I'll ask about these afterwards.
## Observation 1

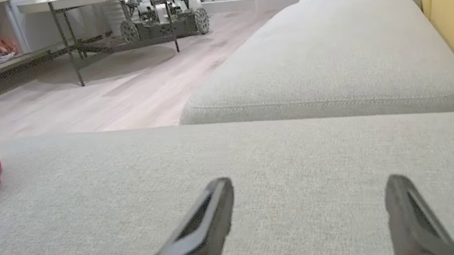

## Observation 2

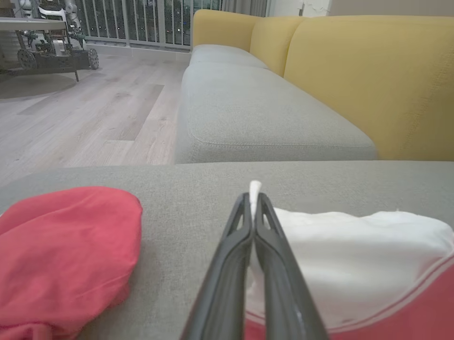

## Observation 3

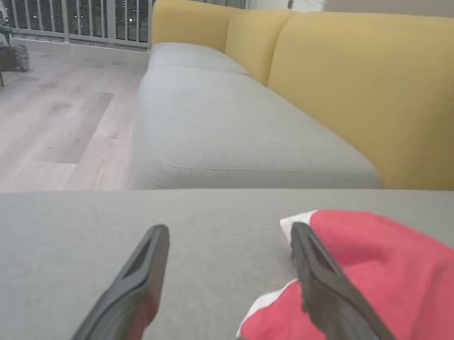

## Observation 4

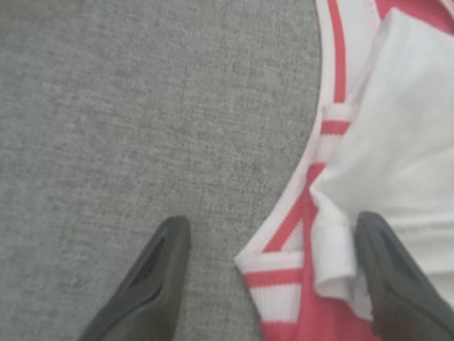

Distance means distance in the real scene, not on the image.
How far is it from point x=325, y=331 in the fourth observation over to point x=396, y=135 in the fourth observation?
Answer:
0.051 meters.
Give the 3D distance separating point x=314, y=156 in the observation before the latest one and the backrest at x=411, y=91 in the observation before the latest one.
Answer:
0.273 meters.
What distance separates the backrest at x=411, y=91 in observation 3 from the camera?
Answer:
0.724 meters.
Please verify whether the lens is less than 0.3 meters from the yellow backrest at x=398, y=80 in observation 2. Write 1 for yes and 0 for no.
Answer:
0
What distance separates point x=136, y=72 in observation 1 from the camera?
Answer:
2.419 meters.
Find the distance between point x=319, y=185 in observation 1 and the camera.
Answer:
0.318 meters.
